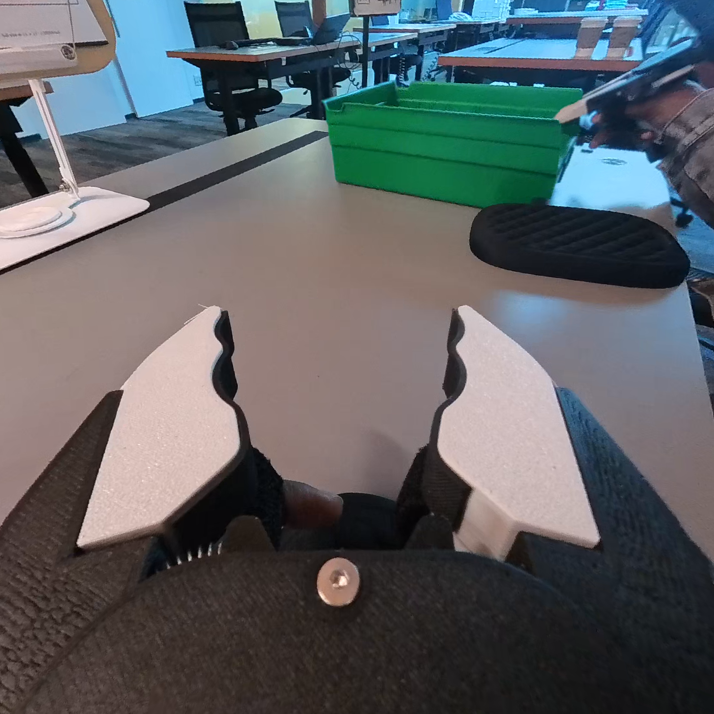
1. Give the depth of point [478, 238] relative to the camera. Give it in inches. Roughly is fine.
14 in
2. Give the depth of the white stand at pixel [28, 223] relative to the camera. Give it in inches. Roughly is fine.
15 in
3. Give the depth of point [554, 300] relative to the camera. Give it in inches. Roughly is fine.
12 in
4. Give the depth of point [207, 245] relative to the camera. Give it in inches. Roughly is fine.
15 in
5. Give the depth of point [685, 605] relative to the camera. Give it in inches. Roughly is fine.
2 in
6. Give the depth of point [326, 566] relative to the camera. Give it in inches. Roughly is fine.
2 in
